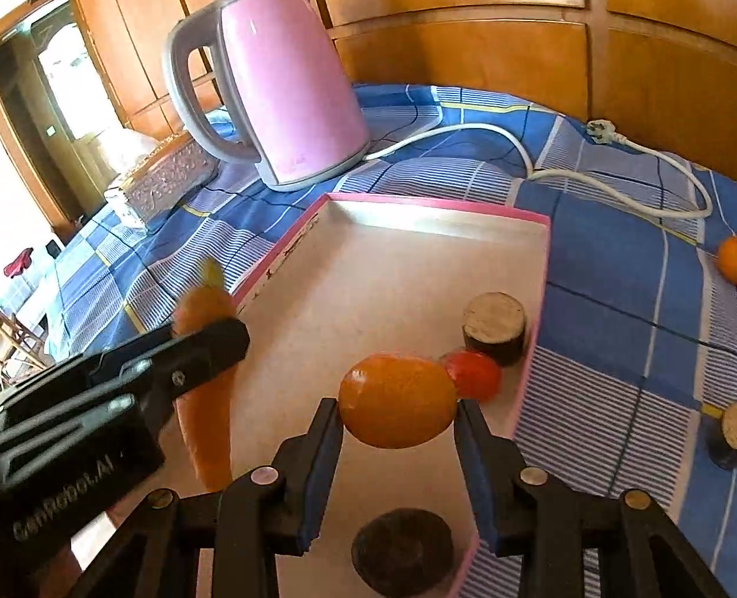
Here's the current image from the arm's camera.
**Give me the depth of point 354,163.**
38.9 cm from the camera.

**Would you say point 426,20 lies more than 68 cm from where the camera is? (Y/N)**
N

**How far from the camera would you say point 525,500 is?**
About 6.6 cm from the camera.

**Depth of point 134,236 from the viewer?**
The camera is 50.5 cm from point 134,236.

